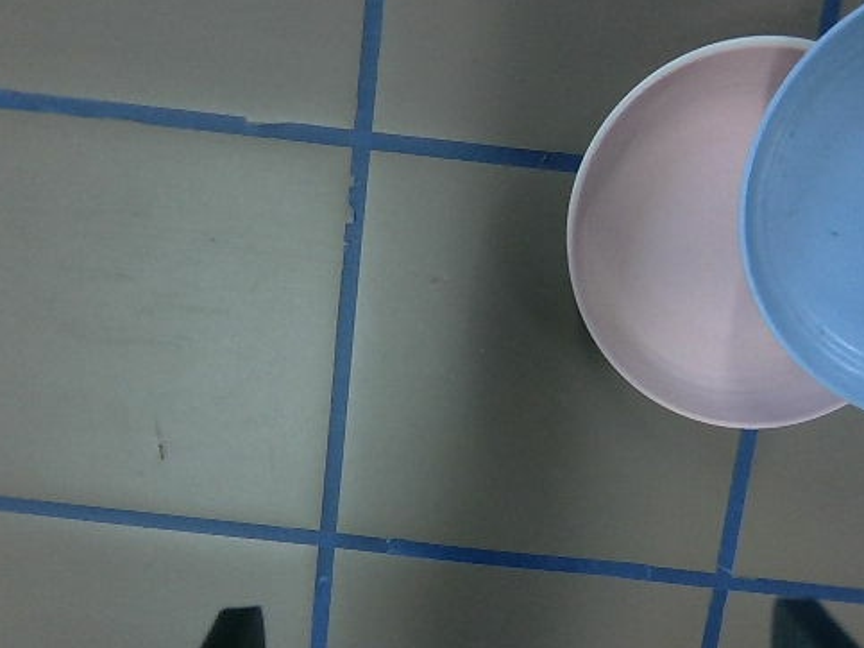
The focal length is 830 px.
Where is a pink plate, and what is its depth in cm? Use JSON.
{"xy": [671, 315], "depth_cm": 47.1}
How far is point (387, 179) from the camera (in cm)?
46.3
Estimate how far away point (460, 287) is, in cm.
47.6
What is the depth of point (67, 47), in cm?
45.2
